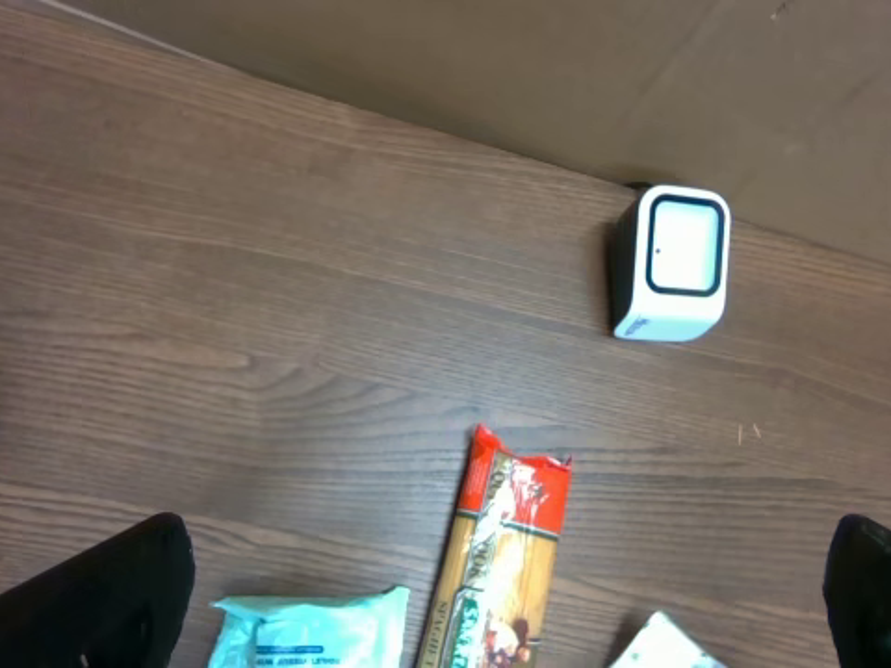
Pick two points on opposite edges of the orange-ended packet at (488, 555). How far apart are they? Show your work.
Actual span ≈ 8.1 cm
Edges: (448, 546), (551, 571)
Span in pixels = √((551 − 448)² + (571 − 546)²) = 106 px
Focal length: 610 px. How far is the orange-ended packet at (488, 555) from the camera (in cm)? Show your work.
Distance from the camera = focal length × actual span / span in pixels = 610 × 8.1 / 106 = 46.6 cm
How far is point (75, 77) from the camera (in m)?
0.508
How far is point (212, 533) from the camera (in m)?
0.434
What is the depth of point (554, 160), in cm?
60.2
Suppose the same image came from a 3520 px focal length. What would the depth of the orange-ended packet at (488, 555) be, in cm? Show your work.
Distance from the camera = focal length × actual span / span in pixels = 3520 × 8.1 / 106 = 269.0 cm
